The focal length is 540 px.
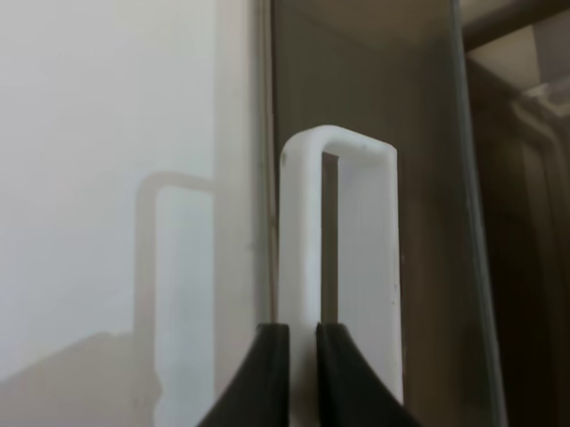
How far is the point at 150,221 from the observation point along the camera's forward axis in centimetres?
17.0

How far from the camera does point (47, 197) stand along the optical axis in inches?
5.77

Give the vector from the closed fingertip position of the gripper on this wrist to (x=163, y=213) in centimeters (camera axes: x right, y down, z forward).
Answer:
(-4.2, -3.0, 5.4)

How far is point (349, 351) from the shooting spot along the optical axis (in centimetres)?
10.1

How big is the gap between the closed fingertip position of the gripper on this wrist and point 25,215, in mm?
80

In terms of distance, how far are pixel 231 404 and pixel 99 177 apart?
9.5cm

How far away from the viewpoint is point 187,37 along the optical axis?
0.19 metres

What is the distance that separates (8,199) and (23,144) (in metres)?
0.02

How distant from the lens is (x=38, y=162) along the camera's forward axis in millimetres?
148

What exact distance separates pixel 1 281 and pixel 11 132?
3.9cm

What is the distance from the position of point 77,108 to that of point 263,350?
0.320 feet

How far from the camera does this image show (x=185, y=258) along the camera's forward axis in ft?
0.59

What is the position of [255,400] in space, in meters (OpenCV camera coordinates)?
(-0.005, 0.029, 0.086)

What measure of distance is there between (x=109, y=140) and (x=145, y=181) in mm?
16

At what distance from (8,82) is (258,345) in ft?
0.33

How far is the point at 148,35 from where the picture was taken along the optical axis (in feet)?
0.59

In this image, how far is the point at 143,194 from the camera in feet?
0.55

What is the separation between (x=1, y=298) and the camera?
138 mm

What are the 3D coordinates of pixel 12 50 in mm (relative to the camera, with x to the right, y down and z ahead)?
(-74, -44, 147)

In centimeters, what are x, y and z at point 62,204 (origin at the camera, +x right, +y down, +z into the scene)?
(-6.1, -0.3, 14.9)
